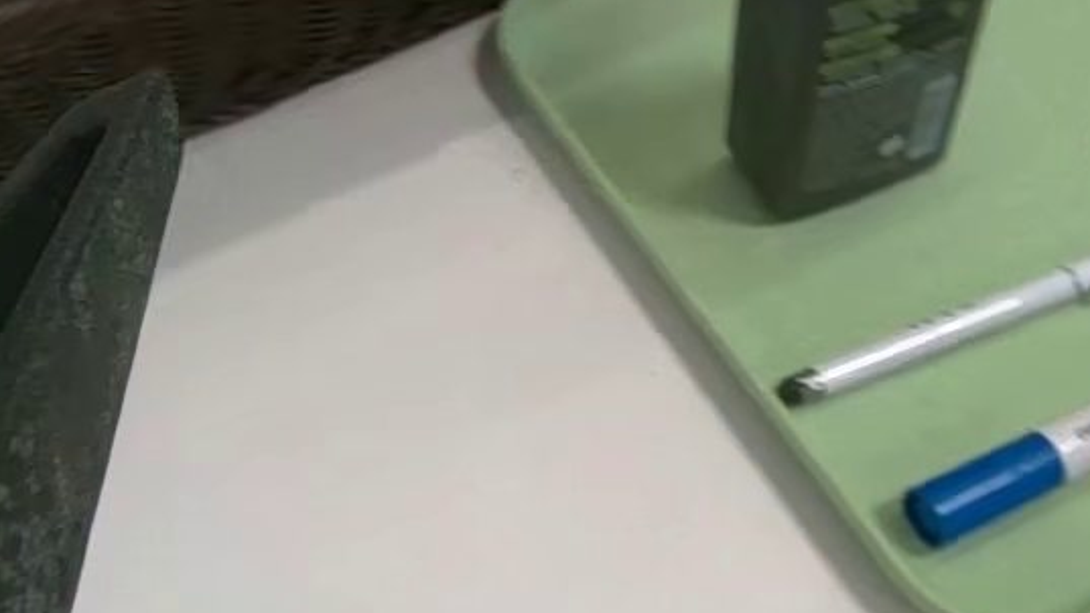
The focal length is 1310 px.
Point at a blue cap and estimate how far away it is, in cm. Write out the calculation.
Position in the image: (1015, 475)
Edges: (912, 525), (1058, 452)
Apparent size = √((1058 − 912)² + (525 − 452)²) = 163 px
Actual size ≈ 4.1 cm
Distance from the camera = focal length × actual size ÷ apparent size = 1310 × 4.1 ÷ 163 = 33.0 cm
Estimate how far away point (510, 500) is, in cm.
33.7
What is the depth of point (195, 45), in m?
0.38
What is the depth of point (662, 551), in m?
0.33
